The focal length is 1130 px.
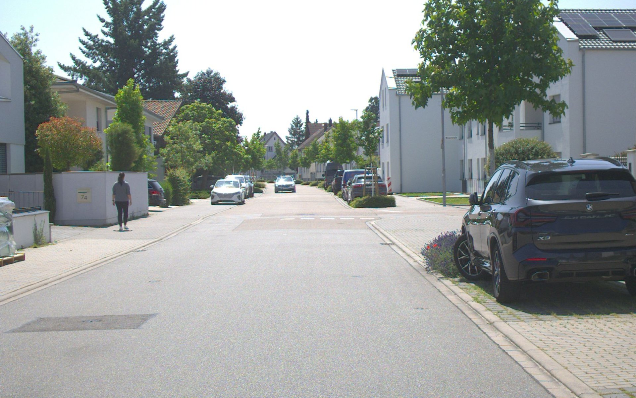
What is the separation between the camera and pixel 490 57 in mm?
18126

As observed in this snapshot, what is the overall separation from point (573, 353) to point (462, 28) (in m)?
9.39

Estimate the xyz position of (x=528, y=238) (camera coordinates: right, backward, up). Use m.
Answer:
(2.38, -12.68, -0.49)

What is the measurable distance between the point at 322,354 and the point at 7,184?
29.8 metres

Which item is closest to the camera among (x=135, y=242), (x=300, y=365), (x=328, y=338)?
(x=300, y=365)

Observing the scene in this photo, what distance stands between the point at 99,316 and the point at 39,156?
1271 inches

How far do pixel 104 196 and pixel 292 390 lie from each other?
29705 mm

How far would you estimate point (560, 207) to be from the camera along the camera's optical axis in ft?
41.9

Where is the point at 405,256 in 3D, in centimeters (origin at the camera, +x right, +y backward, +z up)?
(180, -2277, -123)

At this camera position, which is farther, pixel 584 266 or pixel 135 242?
pixel 135 242

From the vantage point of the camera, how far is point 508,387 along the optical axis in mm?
8392

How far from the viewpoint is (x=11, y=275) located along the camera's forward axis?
18940 millimetres

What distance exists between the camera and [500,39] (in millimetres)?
18446

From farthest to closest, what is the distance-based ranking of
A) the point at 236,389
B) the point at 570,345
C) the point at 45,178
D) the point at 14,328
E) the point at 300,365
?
the point at 45,178
the point at 14,328
the point at 570,345
the point at 300,365
the point at 236,389

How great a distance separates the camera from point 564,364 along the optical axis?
9496 mm

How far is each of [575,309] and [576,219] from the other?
1.05 metres

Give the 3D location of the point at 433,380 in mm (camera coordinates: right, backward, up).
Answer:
(907, -8719, -1417)

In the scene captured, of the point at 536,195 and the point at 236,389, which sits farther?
the point at 536,195

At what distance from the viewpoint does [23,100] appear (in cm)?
4189

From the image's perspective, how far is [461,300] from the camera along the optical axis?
14.6 m

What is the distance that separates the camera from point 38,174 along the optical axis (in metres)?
37.5

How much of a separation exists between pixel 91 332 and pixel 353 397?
4483 millimetres

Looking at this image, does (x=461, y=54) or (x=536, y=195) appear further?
(x=461, y=54)
